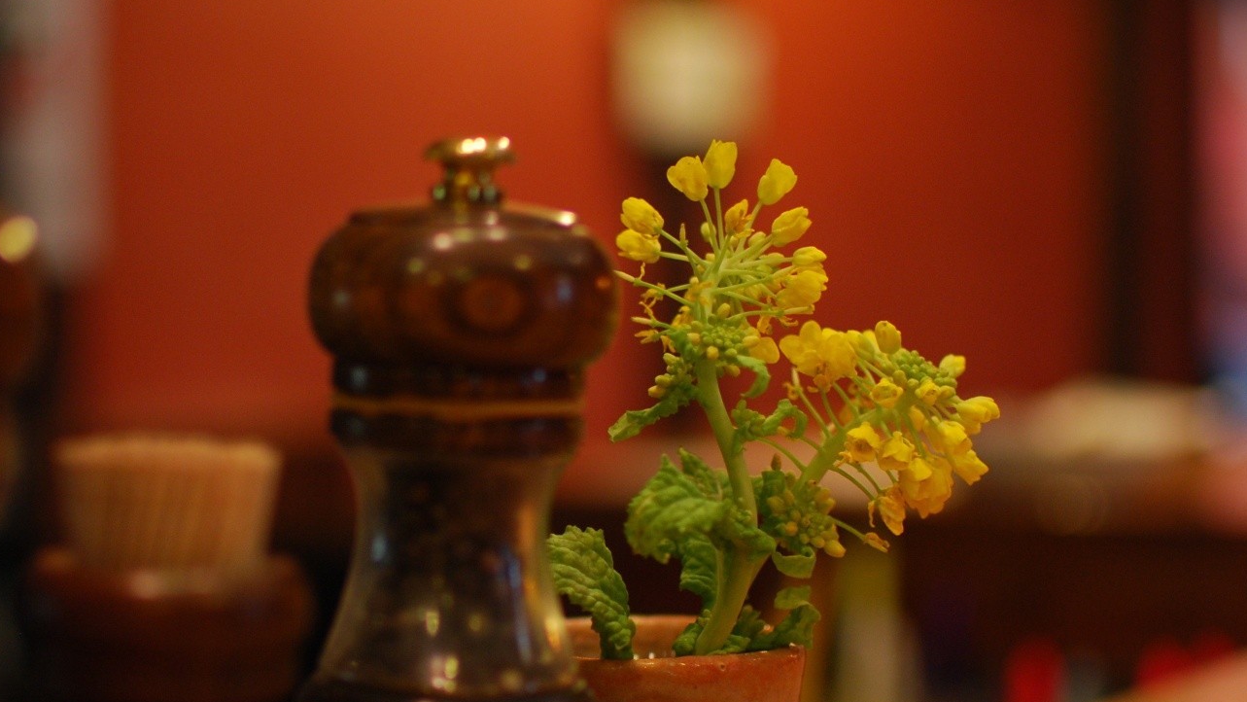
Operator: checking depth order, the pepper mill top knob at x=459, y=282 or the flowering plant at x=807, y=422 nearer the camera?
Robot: the pepper mill top knob
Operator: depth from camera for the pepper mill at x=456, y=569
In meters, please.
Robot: 0.457 meters
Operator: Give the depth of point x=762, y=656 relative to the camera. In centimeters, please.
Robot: 50.6 centimeters
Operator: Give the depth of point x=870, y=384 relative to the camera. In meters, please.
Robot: 0.501 meters
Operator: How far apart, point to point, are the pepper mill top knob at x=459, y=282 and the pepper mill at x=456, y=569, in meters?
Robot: 0.052 meters
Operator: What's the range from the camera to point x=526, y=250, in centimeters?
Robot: 44.9 centimeters
